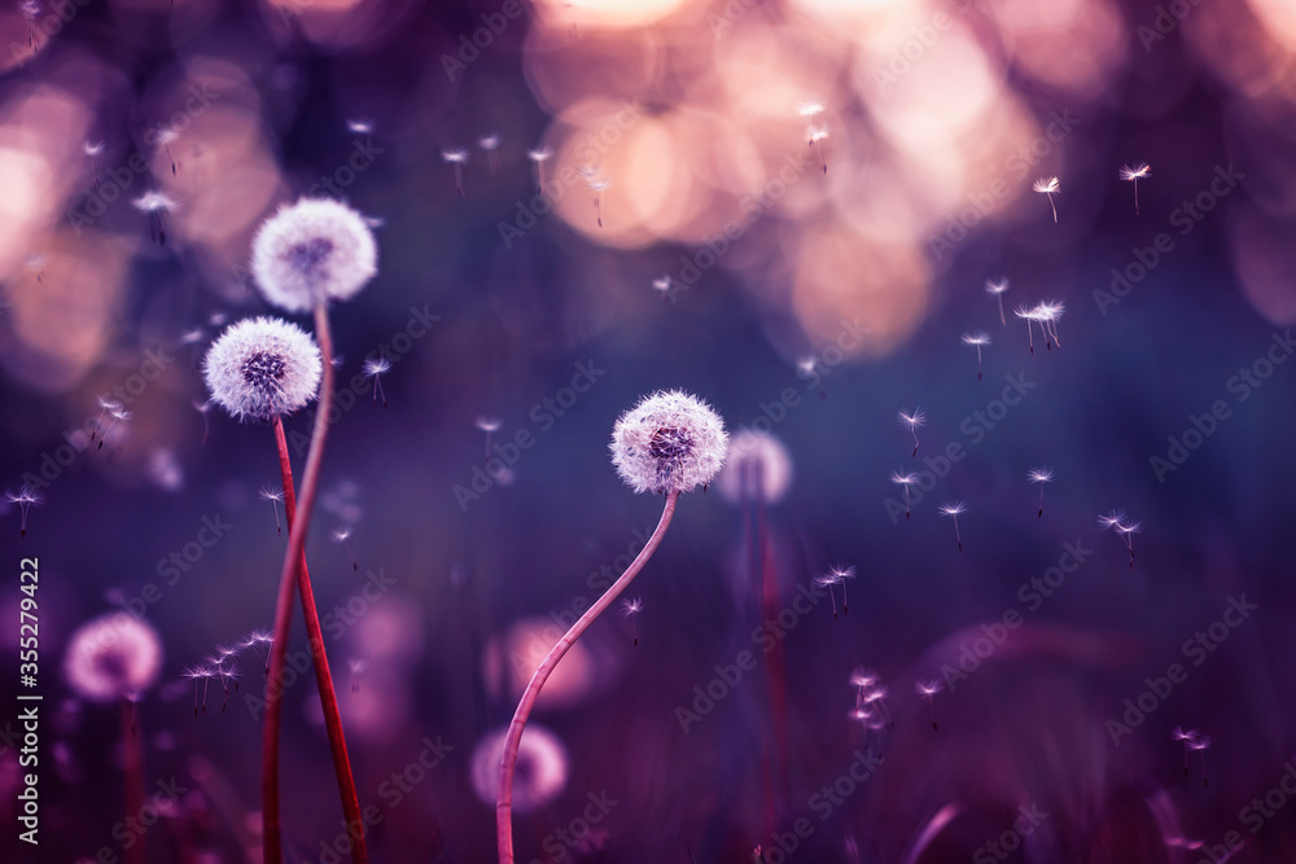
Query: Tell me if the fluffy dandelion puff seen at (x=312, y=254) would slide into a 2 cm opening without touching the sides. True or false?
Result: false
Query: Depth reading at the fluffy dandelion puff seen at (x=312, y=254)? Use centimetres. Leave out the unit.
Result: 31.6
